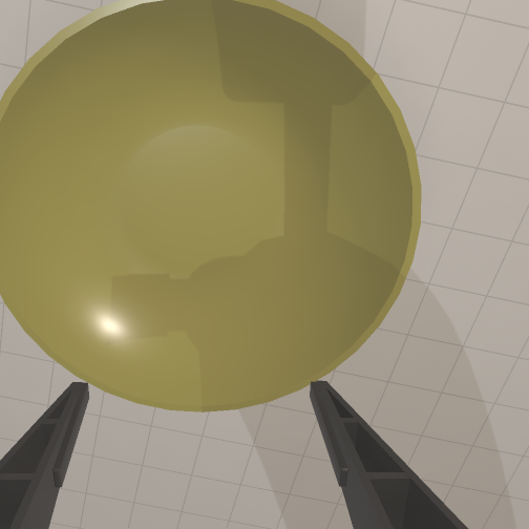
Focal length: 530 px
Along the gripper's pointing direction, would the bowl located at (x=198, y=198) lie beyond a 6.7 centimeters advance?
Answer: yes
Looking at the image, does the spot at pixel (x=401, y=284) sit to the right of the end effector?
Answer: yes
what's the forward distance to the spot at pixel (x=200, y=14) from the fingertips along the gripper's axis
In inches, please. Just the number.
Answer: 2.4
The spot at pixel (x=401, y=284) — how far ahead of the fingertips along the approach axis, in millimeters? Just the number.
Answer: 51
